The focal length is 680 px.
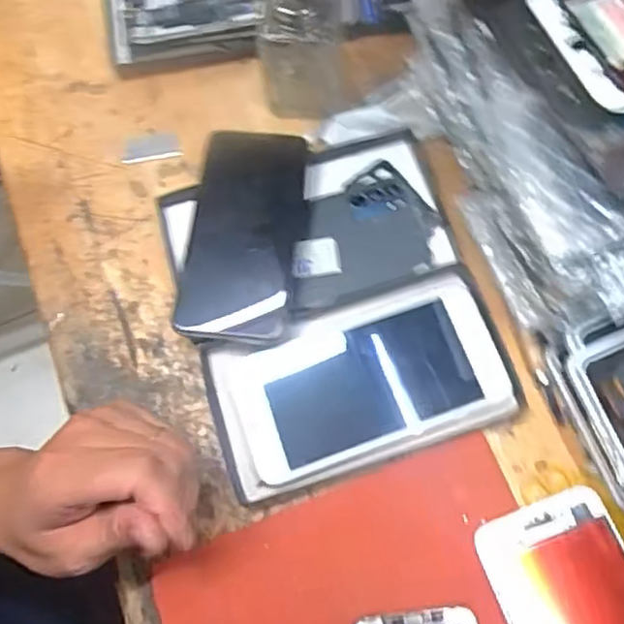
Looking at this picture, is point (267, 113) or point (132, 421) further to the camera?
point (267, 113)

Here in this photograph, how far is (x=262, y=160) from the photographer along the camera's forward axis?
454mm

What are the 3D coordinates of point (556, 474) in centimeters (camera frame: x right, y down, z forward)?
(14.1, 9.2, 39.8)

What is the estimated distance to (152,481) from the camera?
0.320m

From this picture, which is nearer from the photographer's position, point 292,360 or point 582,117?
point 582,117

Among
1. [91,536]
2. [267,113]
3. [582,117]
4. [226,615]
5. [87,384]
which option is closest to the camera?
[582,117]

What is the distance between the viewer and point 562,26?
304mm

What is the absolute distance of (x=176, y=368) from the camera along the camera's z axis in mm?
427

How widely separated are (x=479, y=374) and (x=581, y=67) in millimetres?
185

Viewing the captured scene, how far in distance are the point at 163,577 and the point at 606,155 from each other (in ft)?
1.031

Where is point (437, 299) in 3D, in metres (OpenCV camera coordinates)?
(0.079, -0.009, 0.424)

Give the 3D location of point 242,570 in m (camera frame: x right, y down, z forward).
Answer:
(-0.037, 0.139, 0.386)

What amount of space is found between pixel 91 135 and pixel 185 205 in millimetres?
89

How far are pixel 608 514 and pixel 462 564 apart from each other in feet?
0.279

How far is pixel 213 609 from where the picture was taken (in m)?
0.381

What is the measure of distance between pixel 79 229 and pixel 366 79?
0.733 ft

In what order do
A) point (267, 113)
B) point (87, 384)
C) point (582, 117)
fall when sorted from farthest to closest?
point (267, 113) → point (87, 384) → point (582, 117)

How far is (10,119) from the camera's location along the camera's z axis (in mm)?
482

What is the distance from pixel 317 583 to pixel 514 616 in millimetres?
105

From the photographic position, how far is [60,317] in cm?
43.6

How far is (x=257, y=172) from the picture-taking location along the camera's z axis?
45.0cm

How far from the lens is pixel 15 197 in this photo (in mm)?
467

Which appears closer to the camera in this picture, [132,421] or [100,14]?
[132,421]
